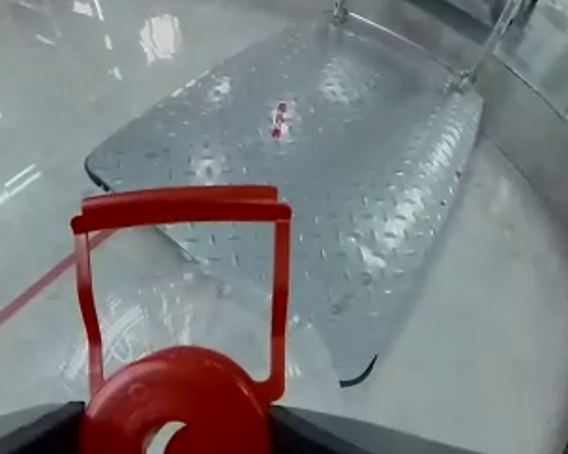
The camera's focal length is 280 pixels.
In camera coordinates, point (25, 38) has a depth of 102 cm.
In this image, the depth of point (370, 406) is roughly 55 cm.
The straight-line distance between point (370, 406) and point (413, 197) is 42 cm.
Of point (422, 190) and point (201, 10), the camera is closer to point (422, 190).
